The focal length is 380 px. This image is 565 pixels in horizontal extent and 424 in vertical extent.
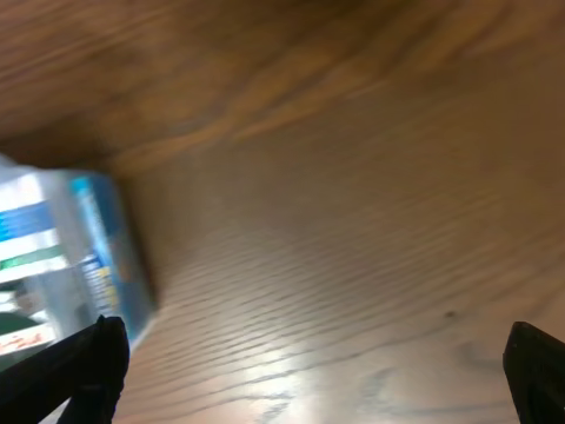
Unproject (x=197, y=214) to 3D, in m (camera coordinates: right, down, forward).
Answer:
(-0.055, 0.002, 0.254)

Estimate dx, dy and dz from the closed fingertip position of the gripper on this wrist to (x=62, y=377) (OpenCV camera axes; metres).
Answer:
(-0.050, -0.003, -0.018)

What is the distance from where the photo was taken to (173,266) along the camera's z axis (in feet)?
0.852

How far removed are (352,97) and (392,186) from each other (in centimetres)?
6.2

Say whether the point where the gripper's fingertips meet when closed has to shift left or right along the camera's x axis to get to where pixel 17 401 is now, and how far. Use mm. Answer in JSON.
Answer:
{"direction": "left", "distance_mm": 51}

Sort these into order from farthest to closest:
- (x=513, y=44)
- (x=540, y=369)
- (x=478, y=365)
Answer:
(x=478, y=365) → (x=513, y=44) → (x=540, y=369)

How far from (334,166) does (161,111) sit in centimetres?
11.4

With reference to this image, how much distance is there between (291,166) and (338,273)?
7.7 cm

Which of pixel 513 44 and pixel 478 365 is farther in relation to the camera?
pixel 478 365

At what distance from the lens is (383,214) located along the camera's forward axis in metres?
0.243

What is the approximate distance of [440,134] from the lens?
0.233m

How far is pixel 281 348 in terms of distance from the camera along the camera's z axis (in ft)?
0.858

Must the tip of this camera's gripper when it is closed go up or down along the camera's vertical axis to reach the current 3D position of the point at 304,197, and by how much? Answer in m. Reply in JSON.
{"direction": "up", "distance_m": 0.044}

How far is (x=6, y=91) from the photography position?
0.827 ft

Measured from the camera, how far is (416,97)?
23.1 cm

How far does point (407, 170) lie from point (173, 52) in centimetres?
16.3

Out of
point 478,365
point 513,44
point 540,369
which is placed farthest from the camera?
point 478,365

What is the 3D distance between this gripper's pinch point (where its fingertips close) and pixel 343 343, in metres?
0.175

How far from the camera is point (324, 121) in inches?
9.38

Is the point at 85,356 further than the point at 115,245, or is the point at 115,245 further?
the point at 115,245

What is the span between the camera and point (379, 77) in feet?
0.759

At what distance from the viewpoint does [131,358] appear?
272 millimetres

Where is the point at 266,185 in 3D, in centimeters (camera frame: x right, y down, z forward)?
(-1.0, -1.7, 24.7)

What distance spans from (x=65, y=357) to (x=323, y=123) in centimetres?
19.4

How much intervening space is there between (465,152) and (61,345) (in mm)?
231

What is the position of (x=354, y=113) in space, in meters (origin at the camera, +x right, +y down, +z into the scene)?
(0.046, -0.062, 0.236)

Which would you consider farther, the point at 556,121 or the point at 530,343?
the point at 556,121
